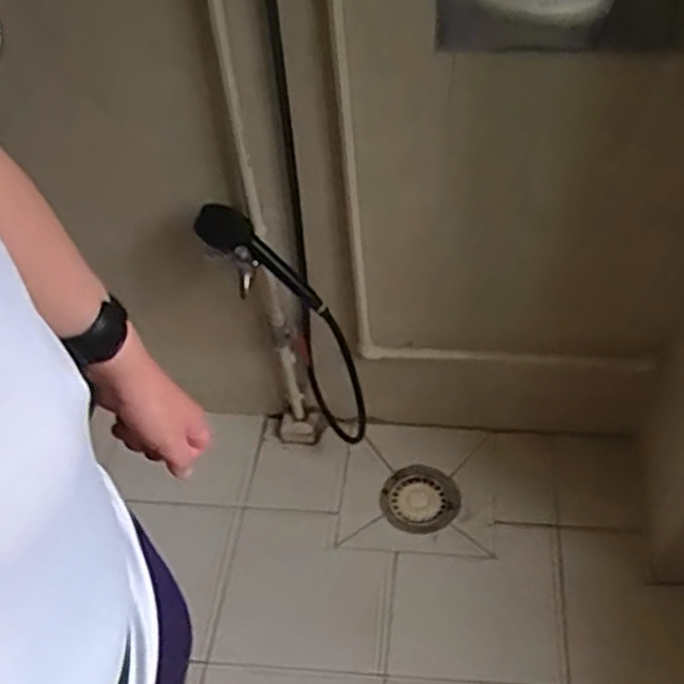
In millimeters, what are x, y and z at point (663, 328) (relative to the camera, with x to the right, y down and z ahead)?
(535, -22, 1200)

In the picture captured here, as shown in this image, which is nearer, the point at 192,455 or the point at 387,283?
the point at 192,455

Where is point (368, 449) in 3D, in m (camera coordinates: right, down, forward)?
(0.055, 0.219, 1.495)

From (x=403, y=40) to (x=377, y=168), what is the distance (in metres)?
0.200

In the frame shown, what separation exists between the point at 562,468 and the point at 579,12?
37.35 inches

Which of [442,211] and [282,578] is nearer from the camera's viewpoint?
[442,211]

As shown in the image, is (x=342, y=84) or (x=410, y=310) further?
(x=410, y=310)

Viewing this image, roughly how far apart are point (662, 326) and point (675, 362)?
0.079m

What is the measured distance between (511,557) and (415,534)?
18.2 centimetres

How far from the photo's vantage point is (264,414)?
1.577 m

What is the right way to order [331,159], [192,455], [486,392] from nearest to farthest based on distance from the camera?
[192,455], [331,159], [486,392]

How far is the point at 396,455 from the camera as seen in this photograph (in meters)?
1.495

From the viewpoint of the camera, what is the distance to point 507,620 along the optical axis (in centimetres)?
123.3

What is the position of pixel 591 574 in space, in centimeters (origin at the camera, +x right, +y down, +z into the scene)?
(45.2, 42.2, 129.2)

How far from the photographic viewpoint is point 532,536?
135.1 centimetres

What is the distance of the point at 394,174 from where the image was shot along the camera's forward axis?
3.633 feet

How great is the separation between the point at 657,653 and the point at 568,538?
24.6 cm

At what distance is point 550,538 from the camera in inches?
52.91

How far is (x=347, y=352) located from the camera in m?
1.329

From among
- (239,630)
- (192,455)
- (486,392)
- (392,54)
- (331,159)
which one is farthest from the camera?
(486,392)

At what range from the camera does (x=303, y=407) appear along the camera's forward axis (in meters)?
1.509

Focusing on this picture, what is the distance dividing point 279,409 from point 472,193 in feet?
2.224

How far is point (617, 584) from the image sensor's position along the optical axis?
1.277 meters
